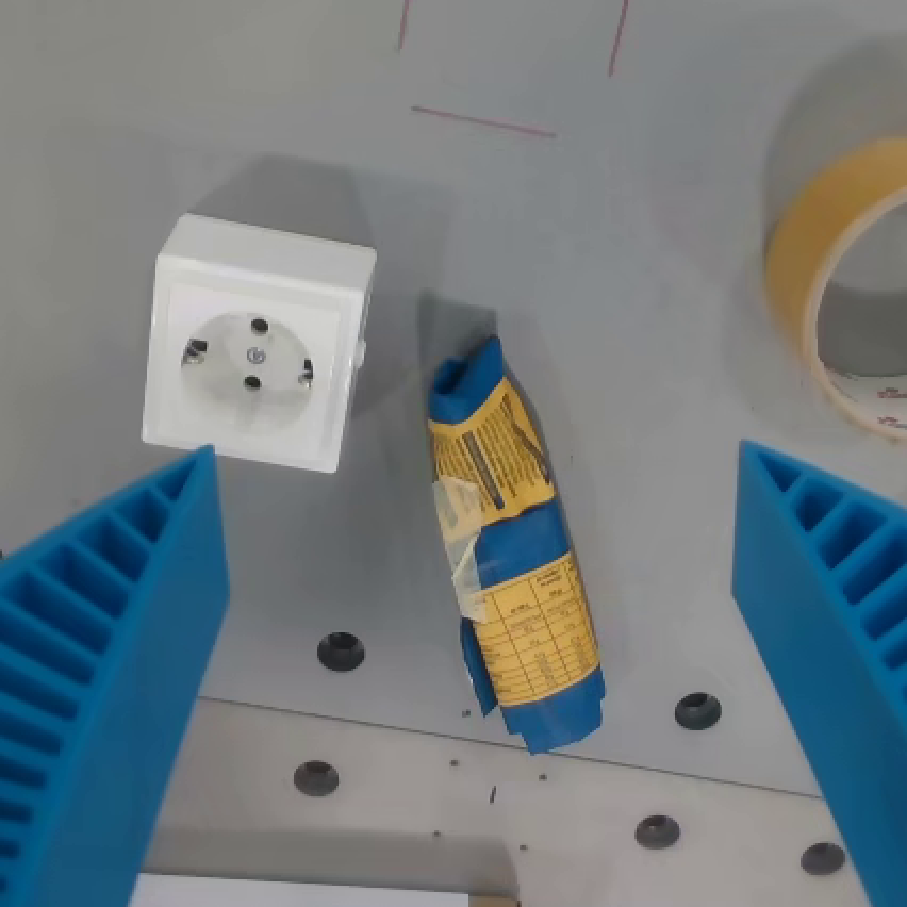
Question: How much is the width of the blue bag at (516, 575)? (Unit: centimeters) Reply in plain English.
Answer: The blue bag at (516, 575) has a width of 4cm.

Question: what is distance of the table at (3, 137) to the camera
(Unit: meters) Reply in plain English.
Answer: The table at (3, 137) sits 0.40m from the camera.

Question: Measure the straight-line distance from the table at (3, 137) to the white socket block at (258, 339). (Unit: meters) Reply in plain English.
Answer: The distance of the table at (3, 137) from the white socket block at (258, 339) is about 0.10m.

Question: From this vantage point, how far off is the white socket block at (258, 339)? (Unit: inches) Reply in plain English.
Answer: From where the picture was taken, the white socket block at (258, 339) is about 16in away.

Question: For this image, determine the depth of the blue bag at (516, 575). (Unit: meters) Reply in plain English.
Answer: The camera is separated from the blue bag at (516, 575) by 0.44m.

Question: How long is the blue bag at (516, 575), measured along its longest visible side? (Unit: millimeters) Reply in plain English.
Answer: In real life, the blue bag at (516, 575) is about 150mm long.

